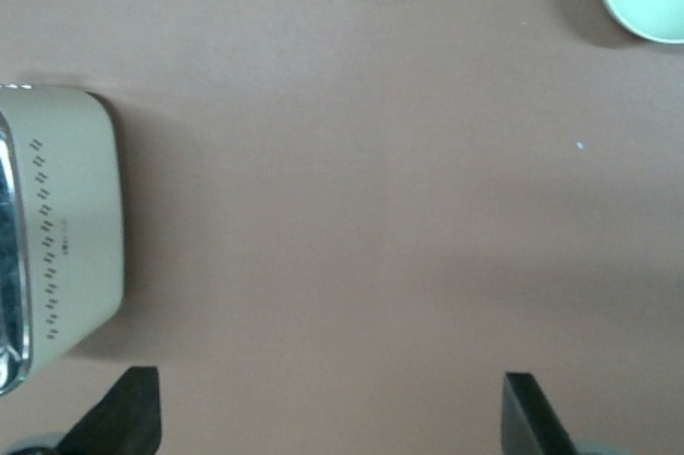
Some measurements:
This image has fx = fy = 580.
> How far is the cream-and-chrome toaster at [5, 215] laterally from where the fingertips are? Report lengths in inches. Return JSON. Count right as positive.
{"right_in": -10.6}
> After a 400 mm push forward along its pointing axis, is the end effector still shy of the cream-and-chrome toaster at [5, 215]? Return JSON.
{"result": false}
